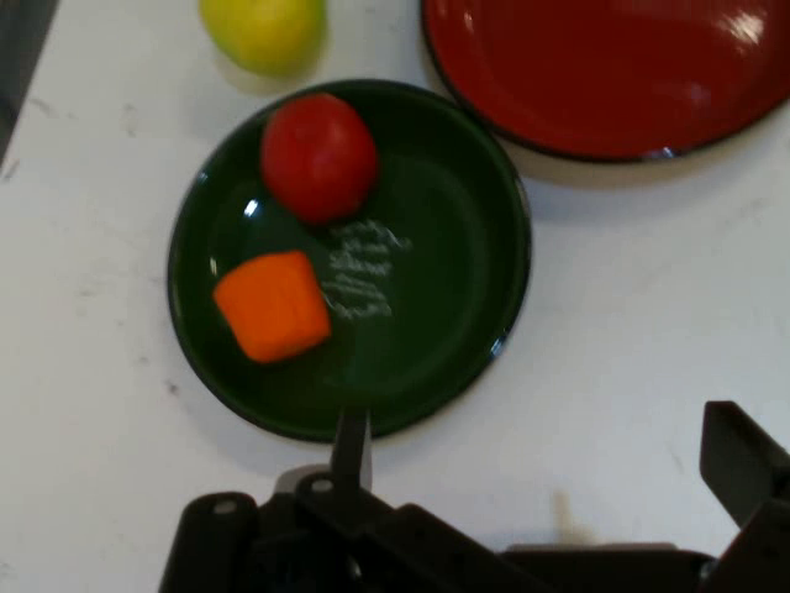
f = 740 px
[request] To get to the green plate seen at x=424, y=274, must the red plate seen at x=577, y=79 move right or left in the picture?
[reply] left
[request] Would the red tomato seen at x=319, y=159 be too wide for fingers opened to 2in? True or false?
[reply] True
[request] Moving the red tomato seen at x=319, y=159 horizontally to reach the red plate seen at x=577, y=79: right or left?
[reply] right
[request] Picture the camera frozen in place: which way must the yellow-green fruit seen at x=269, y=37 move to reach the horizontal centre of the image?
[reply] right
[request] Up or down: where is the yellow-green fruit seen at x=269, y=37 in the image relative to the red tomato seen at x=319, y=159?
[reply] up
